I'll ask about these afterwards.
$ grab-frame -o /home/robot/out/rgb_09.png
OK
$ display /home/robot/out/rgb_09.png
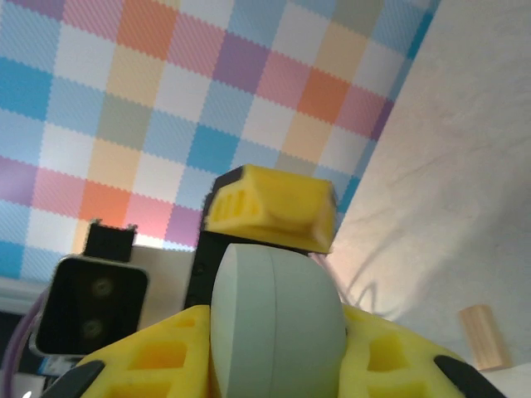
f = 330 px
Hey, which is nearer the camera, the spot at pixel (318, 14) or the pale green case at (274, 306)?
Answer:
pale green case at (274, 306)
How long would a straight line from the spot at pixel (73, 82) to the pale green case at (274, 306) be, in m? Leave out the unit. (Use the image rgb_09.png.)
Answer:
0.658
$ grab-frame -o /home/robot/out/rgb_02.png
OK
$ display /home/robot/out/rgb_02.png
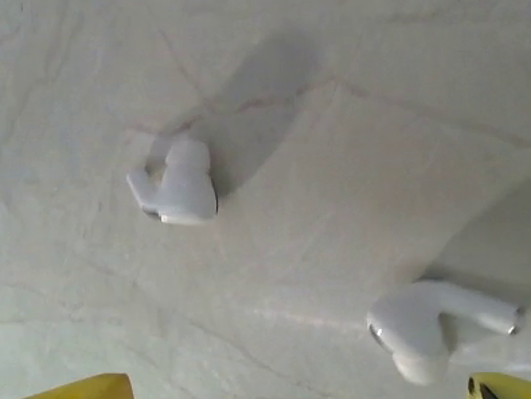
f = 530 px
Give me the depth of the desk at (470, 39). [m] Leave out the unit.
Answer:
0.107
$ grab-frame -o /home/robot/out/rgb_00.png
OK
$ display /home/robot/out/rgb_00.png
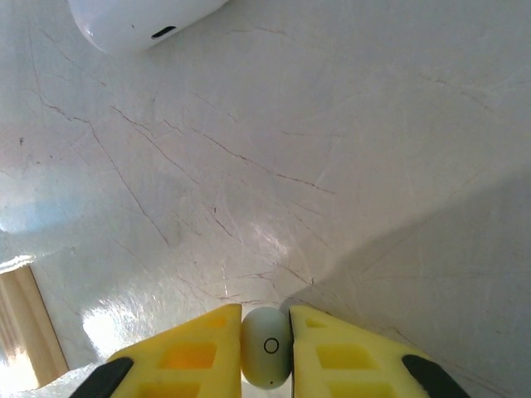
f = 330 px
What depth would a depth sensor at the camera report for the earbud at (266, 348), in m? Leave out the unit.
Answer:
0.081
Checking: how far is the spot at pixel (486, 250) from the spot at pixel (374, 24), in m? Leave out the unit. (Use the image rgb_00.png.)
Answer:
0.055
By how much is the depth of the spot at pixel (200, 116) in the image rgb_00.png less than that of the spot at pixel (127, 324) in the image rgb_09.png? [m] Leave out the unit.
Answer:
0.048
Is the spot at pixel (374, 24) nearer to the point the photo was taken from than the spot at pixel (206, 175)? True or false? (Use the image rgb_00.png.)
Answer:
True.
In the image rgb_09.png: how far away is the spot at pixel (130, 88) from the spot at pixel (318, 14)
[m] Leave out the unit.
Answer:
0.371
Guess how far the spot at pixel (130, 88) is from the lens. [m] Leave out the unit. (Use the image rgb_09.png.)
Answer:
0.592
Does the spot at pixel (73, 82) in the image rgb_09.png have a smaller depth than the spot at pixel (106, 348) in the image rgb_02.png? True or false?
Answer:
False.
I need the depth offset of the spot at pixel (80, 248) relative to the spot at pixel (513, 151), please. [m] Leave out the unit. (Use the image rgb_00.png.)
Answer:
0.081
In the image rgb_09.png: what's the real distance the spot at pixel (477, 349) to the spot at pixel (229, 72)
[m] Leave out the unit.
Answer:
0.557
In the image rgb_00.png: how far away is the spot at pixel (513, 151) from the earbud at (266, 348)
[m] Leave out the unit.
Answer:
0.069
